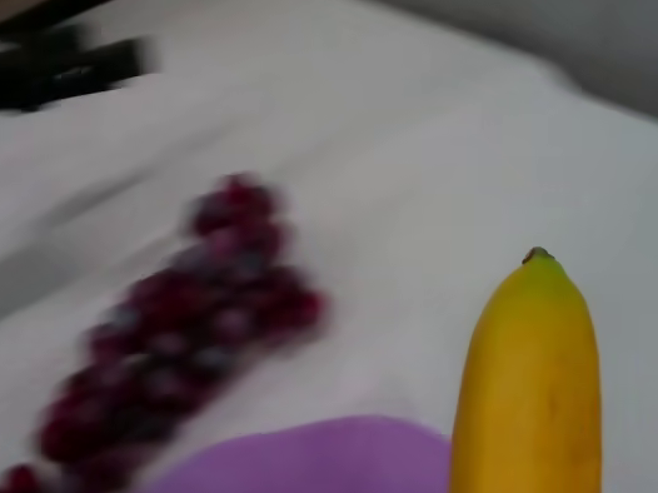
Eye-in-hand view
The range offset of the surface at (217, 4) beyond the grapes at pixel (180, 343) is 17.0 inches.
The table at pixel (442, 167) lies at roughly 21.6 inches from the camera.
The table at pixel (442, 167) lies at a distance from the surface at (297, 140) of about 4.7 inches.
